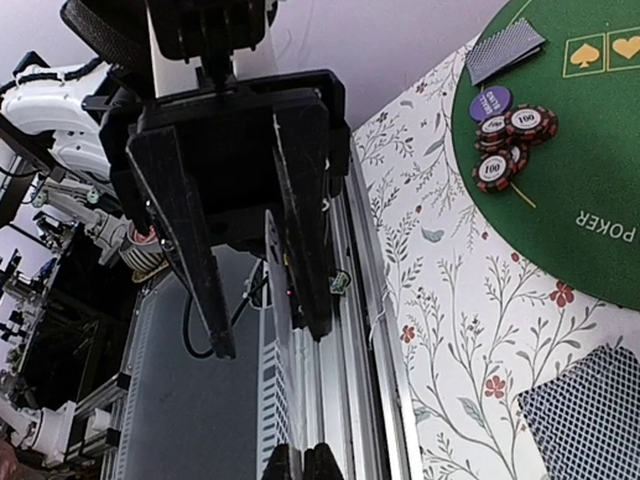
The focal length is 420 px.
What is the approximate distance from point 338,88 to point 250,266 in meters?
0.419

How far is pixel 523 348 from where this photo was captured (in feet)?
0.831

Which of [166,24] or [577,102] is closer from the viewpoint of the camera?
[166,24]

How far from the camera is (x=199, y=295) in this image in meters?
0.117

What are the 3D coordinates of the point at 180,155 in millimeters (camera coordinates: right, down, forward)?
(-47, -29, 135)

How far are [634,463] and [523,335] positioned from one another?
0.118m

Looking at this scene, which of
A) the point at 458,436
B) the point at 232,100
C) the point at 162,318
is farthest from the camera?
the point at 162,318

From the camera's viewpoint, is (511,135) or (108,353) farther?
(108,353)

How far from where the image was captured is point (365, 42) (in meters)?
0.530

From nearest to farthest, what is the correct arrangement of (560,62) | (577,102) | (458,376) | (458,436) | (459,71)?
1. (458,436)
2. (458,376)
3. (577,102)
4. (560,62)
5. (459,71)

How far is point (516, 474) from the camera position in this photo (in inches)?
8.26

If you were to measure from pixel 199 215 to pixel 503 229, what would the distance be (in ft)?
0.834

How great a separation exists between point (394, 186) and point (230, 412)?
0.305 meters

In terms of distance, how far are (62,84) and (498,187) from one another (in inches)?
14.89

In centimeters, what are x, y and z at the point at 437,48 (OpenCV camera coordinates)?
(16.7, -26.6, 53.5)

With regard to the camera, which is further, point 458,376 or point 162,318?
point 162,318

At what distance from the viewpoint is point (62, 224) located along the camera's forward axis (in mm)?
3438

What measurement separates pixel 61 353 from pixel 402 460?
11.358ft

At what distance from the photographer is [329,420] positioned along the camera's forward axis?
1.111 ft

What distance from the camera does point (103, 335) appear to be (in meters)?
2.953

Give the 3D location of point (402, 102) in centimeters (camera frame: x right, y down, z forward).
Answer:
(10.5, -17.3, 50.5)

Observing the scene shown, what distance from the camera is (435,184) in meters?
0.393

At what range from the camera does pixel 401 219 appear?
1.323 ft
